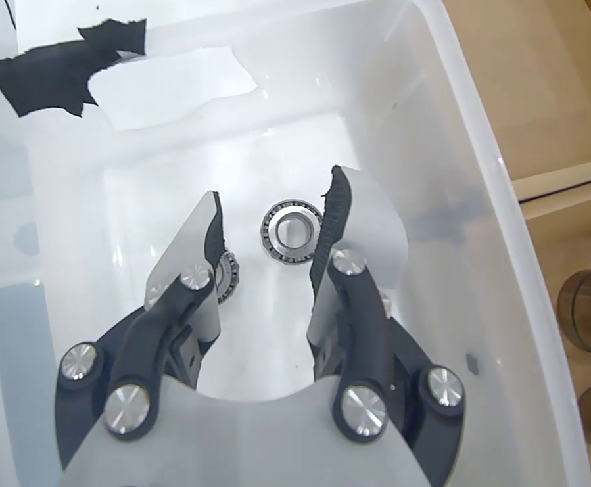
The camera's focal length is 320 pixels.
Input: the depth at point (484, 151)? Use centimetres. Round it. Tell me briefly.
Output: Seen from the camera, point (484, 151) lies at a depth of 11 centimetres.
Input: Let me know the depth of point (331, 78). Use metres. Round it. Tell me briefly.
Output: Looking through the camera, point (331, 78) is about 0.16 metres away.
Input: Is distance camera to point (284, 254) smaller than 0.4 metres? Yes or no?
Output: yes
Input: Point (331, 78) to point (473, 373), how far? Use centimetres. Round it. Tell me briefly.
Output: The 3D distance between point (331, 78) and point (473, 373) comes to 16 centimetres.
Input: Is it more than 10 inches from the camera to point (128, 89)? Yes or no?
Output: no
